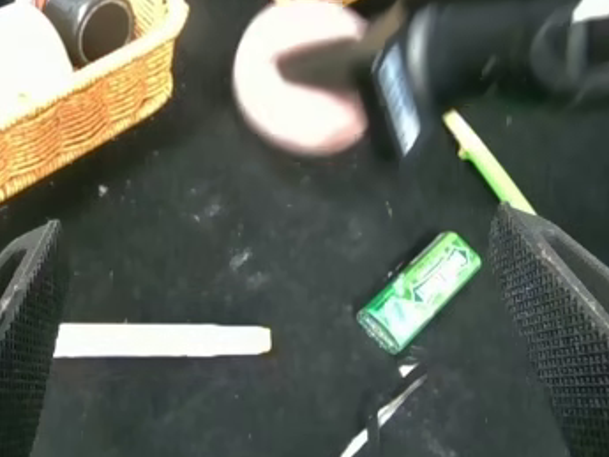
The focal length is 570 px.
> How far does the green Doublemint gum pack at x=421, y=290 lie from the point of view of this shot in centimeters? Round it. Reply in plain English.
The camera is 33 cm from the green Doublemint gum pack at x=421, y=290.
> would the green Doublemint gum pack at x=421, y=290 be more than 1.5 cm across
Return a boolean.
true
